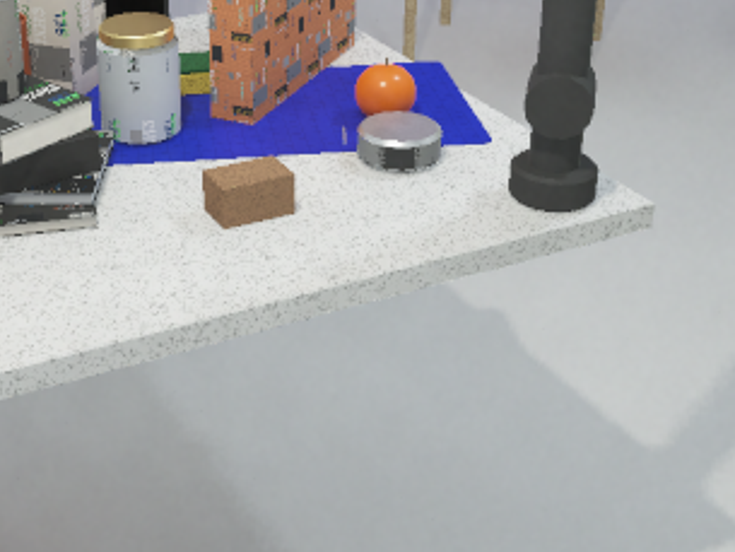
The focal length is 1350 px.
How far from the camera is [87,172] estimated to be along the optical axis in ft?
4.26

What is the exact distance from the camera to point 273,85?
1501 mm

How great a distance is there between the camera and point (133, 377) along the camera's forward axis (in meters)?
2.12

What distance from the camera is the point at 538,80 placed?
4.143ft

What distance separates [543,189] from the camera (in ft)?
4.28

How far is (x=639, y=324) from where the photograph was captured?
2.32m

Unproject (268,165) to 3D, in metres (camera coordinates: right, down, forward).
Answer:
(-0.094, -0.106, 1.293)

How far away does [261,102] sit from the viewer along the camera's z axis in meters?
1.48

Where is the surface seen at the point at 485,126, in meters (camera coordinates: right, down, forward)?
(0.127, -0.163, 1.489)

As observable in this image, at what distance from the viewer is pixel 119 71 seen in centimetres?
137.5

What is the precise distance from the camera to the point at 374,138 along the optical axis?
53.93 inches

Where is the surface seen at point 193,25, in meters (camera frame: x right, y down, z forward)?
(-0.227, -0.331, 1.759)
